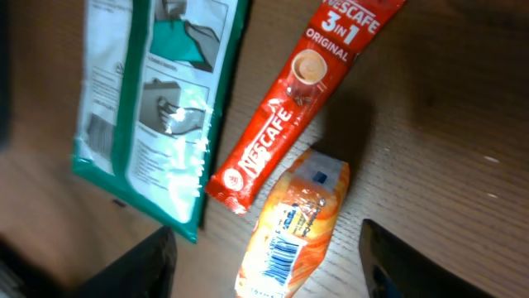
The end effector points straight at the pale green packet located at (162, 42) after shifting 6.2 cm left and 6.2 cm up.
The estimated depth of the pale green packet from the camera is 16.6 cm.
